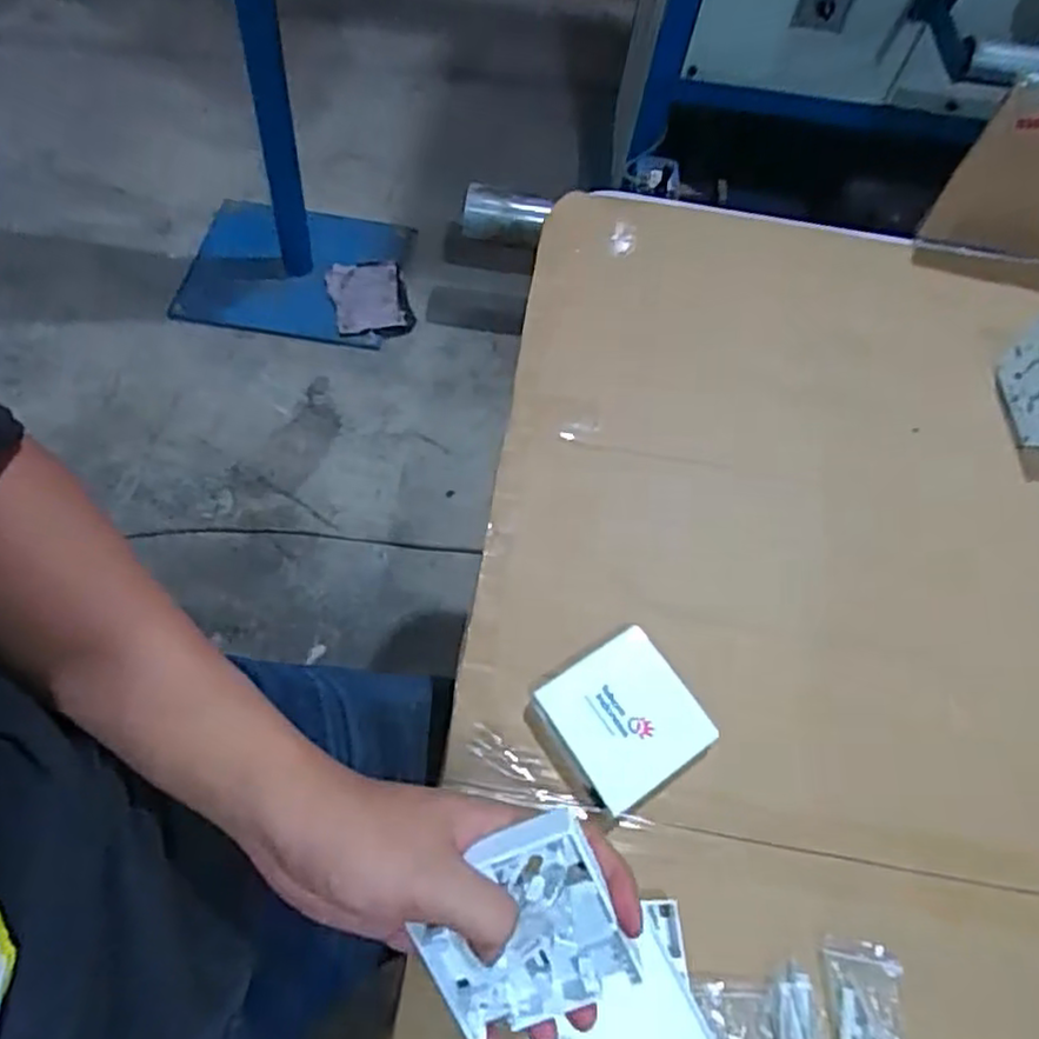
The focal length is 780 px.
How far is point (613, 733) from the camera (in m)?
0.483
